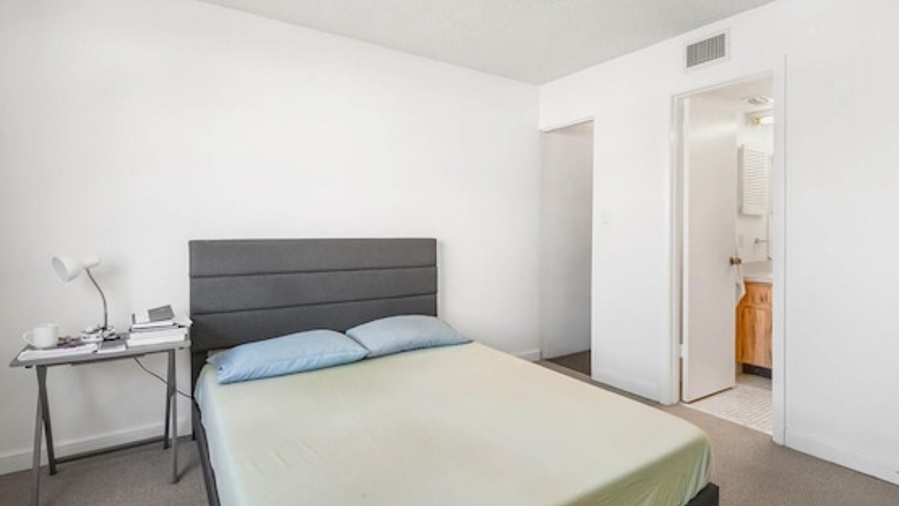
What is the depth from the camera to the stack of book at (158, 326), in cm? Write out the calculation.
Edges: (129, 328), (190, 322)
True size parallel to the image plane ~ 32.5 cm
Size in pixels = sqrt((190 - 129)**2 + (328 - 322)**2) = 61 px
Focal length ~ 470 px
Distance from the camera = focal length * true size / size in pixels = 470 * 32.5 / 61 = 250.4 cm
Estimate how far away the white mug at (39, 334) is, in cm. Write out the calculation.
Edges: (23, 337), (59, 337)
True size parallel to the image plane ~ 17.3 cm
Size in pixels = 59 - 23 = 36 px
Distance from the camera = focal length * true size / size in pixels = 470 * 17.3 / 36 = 225.9 cm
